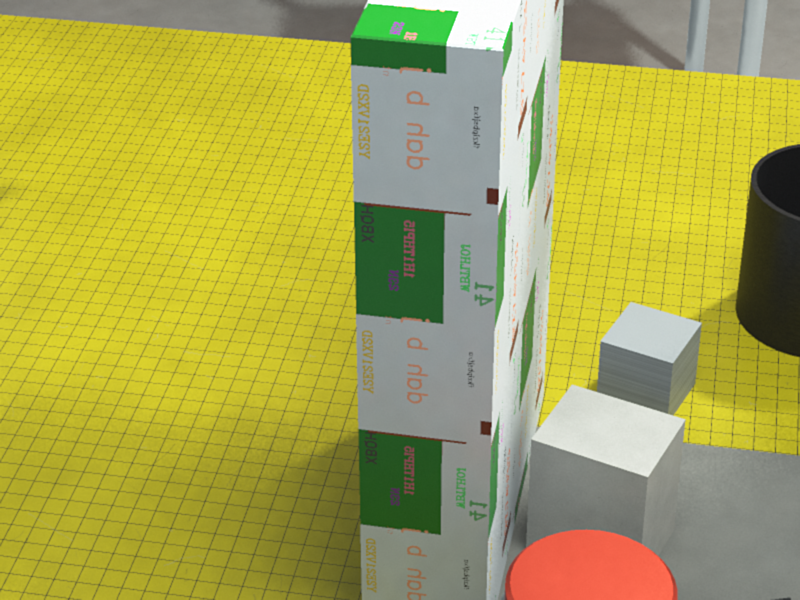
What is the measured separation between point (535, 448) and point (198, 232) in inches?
13.88

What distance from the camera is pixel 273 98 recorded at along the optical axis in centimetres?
129.6

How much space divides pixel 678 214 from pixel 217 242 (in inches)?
11.22

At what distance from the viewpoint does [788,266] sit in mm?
1023

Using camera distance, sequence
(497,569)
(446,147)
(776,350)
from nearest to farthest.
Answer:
1. (446,147)
2. (497,569)
3. (776,350)

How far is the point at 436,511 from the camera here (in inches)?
32.03

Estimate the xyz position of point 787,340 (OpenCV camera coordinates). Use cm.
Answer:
(21.5, 2.2, 104.8)

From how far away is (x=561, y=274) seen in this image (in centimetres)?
111.8

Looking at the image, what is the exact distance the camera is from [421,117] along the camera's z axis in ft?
2.311

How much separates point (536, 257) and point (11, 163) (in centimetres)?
46.5

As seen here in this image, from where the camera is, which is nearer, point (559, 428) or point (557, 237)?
point (559, 428)

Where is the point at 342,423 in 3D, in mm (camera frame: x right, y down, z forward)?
(-31, 66, 1003)

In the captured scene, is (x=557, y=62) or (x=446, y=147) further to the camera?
(x=557, y=62)

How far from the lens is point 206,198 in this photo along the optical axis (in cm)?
119.0

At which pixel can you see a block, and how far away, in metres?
(605, 470), 0.865 metres

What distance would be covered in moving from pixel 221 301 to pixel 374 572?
297 millimetres

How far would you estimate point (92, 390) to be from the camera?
1.028 m

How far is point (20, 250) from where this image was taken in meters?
1.142
